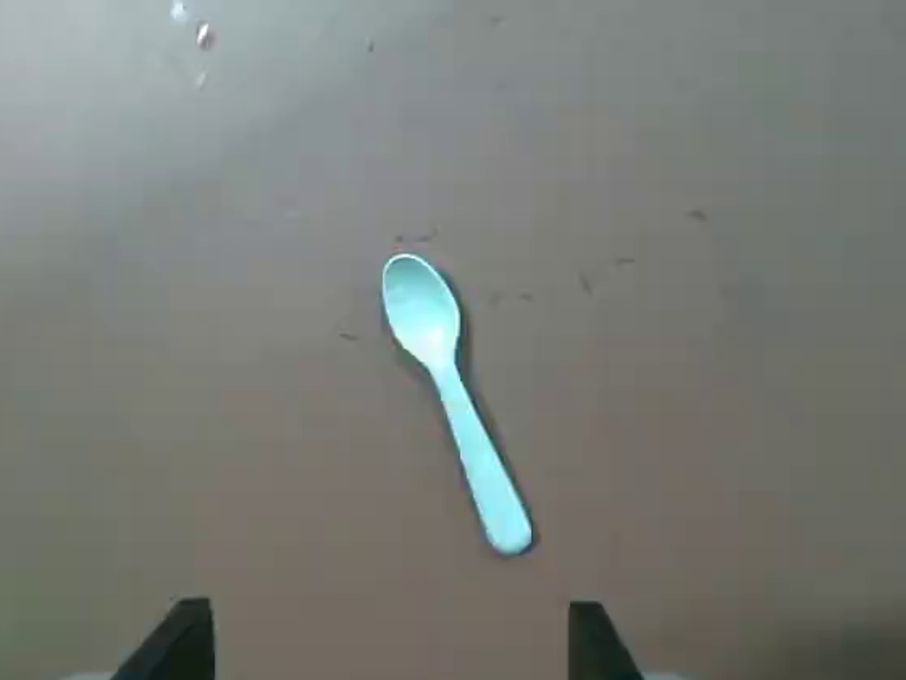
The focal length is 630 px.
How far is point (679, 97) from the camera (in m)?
0.26
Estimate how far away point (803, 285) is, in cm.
26.1
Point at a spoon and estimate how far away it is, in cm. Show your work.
Location: (422, 310)
Opposite edges: (397, 256), (529, 546)
Apparent size = √((529 - 397)² + (546 - 256)²) = 319 px
Physical size ≈ 15.3 cm
Depth = focal length × physical size / apparent size = 630 × 15.3 / 319 = 30.2 cm
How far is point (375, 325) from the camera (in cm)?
30.3
